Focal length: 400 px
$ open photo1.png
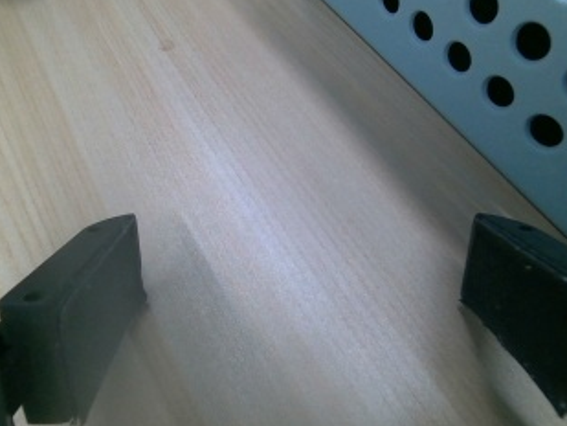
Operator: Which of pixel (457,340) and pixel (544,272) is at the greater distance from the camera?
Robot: pixel (457,340)
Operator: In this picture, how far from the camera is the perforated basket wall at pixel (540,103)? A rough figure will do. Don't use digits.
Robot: ten centimetres
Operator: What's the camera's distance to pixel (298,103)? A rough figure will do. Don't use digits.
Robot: thirteen centimetres
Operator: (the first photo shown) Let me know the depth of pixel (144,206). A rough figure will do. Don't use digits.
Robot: eleven centimetres
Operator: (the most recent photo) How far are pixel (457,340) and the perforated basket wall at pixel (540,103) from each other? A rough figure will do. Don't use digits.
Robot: six centimetres
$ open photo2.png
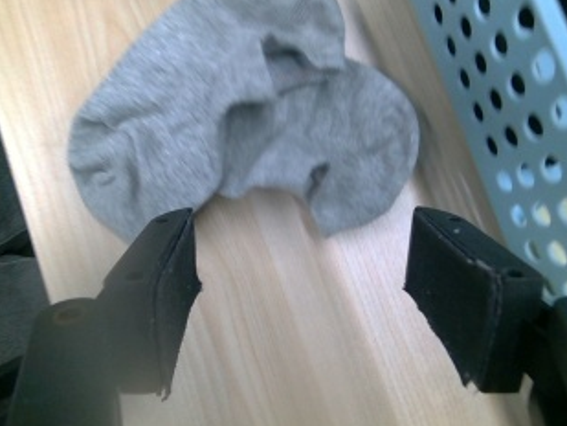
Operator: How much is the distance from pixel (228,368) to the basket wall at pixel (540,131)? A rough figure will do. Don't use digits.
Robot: sixteen centimetres
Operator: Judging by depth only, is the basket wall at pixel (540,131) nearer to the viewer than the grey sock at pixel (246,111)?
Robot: yes
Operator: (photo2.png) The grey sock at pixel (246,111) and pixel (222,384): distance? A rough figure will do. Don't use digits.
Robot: thirteen centimetres
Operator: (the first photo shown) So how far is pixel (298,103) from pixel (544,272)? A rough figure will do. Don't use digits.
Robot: nine centimetres
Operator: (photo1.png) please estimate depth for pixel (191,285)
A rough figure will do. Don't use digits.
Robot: ten centimetres
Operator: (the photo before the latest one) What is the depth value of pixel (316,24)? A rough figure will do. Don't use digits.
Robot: fifteen centimetres
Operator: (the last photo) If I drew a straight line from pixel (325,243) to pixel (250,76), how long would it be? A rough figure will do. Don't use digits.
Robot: eight centimetres
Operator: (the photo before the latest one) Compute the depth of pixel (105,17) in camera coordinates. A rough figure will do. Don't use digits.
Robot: fifteen centimetres
